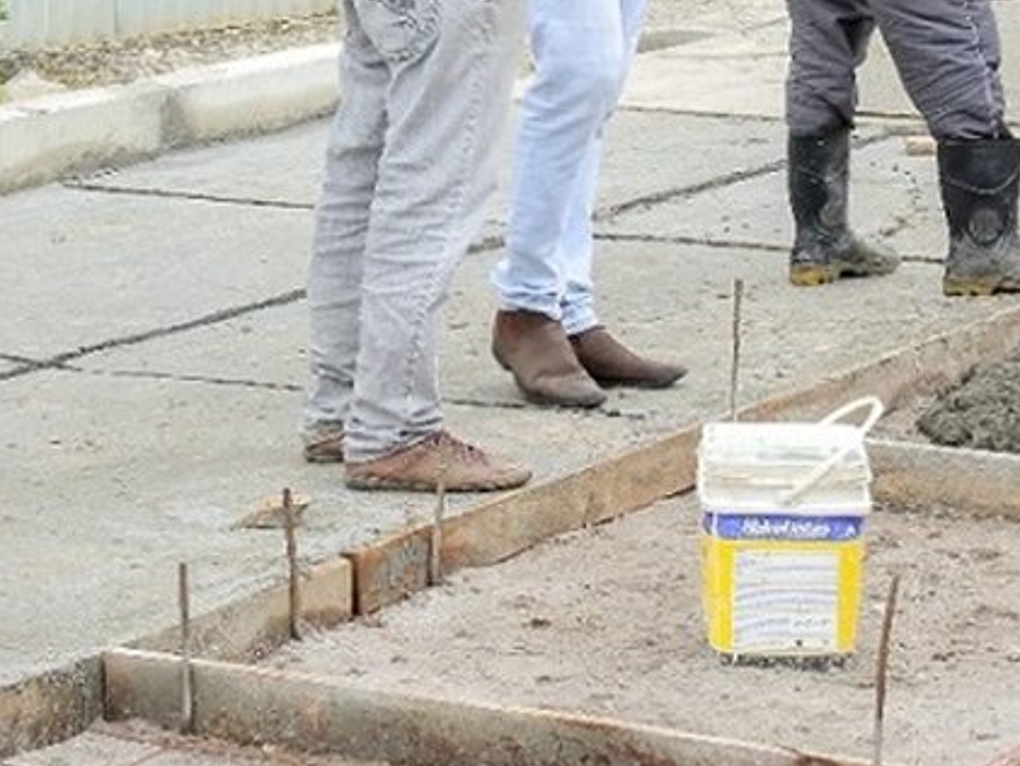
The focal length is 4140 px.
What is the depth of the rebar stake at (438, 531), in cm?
656.6
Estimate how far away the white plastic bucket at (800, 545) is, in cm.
605.5
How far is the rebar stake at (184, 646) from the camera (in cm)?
588.7
